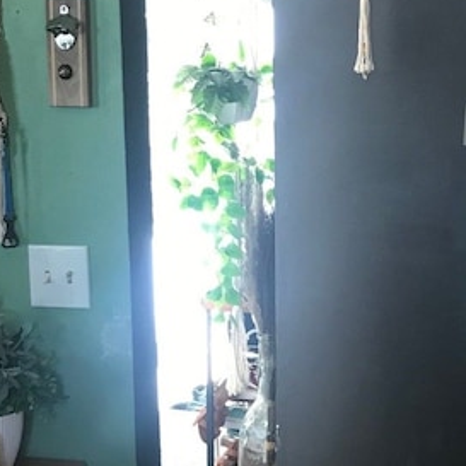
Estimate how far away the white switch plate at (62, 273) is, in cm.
227.5
